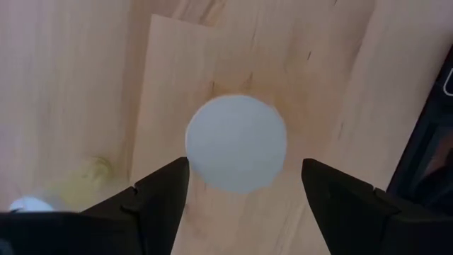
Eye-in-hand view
### At what distance from the camera does the cap at column 238, row 144 appear?
Options: 54 mm | 100 mm | 187 mm | 29 mm
100 mm

### Sideways, where's the cap at column 238, row 144 compared to the fingertips? [millimeters]
6 mm left.

